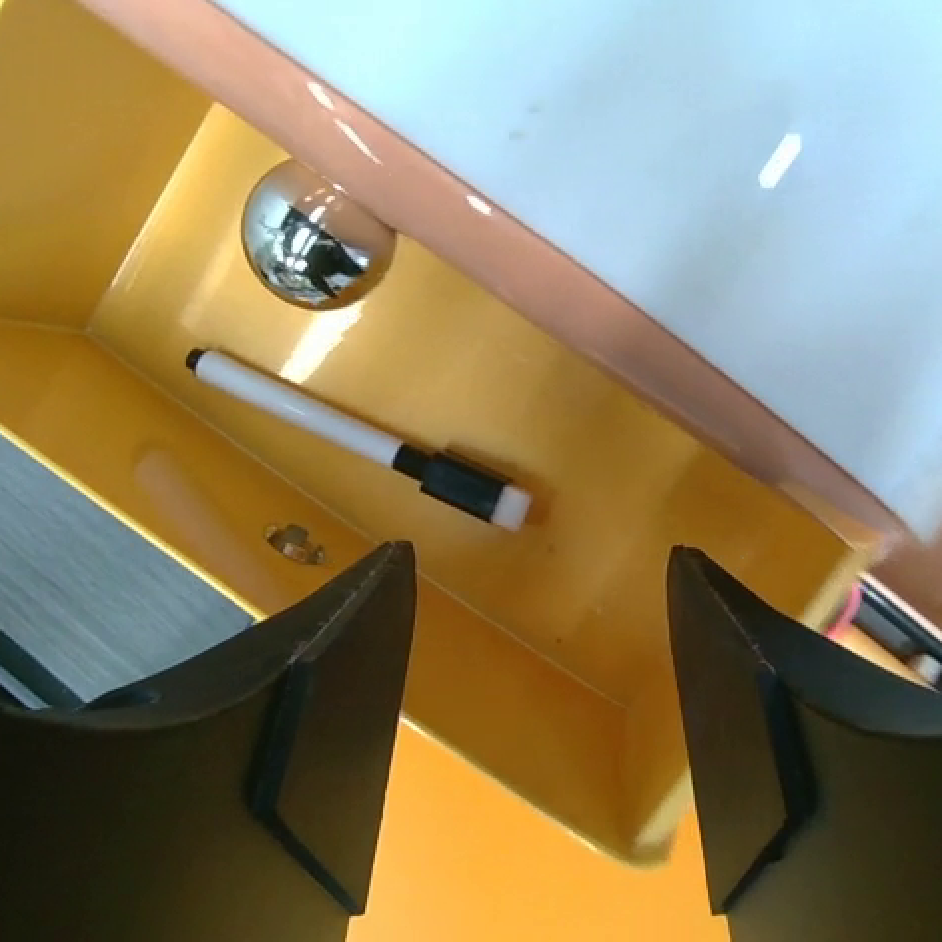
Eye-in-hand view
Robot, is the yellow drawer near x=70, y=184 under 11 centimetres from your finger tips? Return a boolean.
False

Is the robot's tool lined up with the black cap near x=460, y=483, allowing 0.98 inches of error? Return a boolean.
False

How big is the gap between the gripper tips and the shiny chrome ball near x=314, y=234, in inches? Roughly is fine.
5 inches.

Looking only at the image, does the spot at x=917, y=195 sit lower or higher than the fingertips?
Higher.

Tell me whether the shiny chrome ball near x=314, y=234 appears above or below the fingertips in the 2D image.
Above.

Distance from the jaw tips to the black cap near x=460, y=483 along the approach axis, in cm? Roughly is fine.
6 centimetres.

